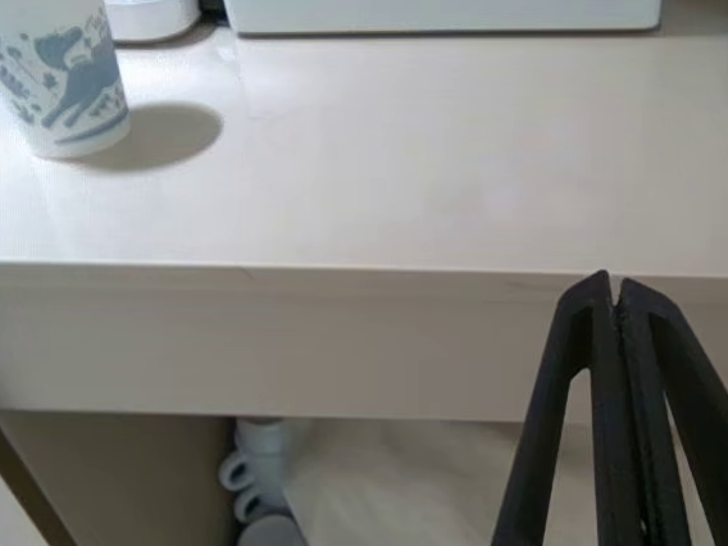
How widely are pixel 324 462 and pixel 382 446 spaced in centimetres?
5.0

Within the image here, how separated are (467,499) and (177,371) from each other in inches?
12.28

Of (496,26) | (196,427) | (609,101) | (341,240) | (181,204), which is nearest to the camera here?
(341,240)

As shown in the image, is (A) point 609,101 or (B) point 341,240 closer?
(B) point 341,240

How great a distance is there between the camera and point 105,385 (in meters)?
0.448

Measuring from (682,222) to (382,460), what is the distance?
382 millimetres

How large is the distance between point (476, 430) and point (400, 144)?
0.298m

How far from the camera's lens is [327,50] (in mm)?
546

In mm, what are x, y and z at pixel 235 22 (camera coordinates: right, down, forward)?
(-76, -156, 565)

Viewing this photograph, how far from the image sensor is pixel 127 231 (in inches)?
15.95

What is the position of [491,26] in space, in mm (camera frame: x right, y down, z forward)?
(82, -157, 538)

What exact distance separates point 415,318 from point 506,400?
0.068m

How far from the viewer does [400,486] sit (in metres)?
0.668

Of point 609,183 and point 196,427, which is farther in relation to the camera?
point 196,427

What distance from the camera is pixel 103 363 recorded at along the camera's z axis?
43.4 centimetres

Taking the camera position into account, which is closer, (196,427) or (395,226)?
(395,226)

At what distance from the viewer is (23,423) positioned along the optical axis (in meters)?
0.505

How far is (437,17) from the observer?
0.541m

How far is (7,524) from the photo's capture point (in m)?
0.525

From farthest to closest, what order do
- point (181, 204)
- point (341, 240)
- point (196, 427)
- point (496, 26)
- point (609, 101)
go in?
point (196, 427) > point (496, 26) > point (609, 101) > point (181, 204) > point (341, 240)

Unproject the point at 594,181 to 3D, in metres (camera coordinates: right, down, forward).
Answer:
(0.111, -0.045, 0.396)

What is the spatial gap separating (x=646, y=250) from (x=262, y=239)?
0.169 metres

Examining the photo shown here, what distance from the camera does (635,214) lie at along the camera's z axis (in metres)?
0.370
